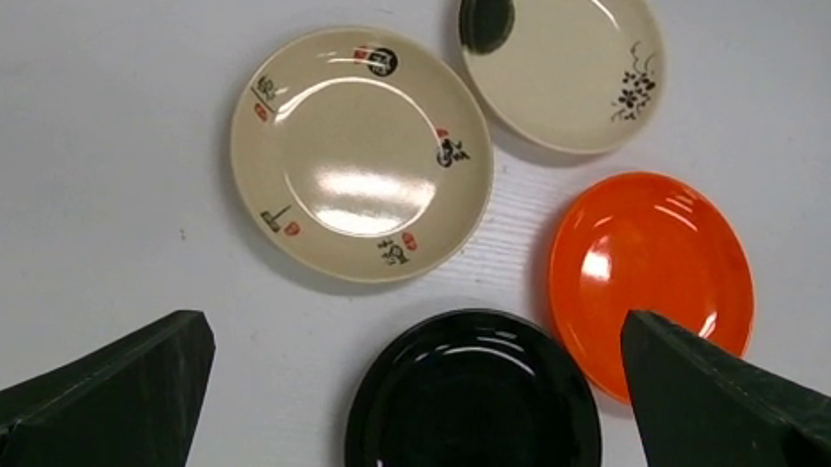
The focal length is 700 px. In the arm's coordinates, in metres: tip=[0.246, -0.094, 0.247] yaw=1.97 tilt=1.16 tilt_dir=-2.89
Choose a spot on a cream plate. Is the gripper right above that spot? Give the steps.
Cream plate: pixel (564, 52)
Going straight down, the gripper lands at: (288, 384)
Offset right in the image ≈ 0.170 m
Offset up in the image ≈ 0.220 m
Image right, in the arm's axes = (cos(yaw), sin(yaw)) = (cos(1.97), sin(1.97)) = (-0.389, 0.921)
Image up, in the arm's axes = (-sin(yaw), cos(yaw)) = (-0.921, -0.389)
Move = offset right · image right + offset up · image up = 0.170 · (-0.389, 0.921) + 0.220 · (-0.921, -0.389) = (-0.269, 0.071) m
New position = tip + move = (0.246, -0.094) + (-0.269, 0.071) = (-0.023, -0.023) m
Distance to move = √((-0.269)² + 0.071²) = 0.278 m
Lined up (within 0.02 m)? 0.278 ≥ 0.02, so no
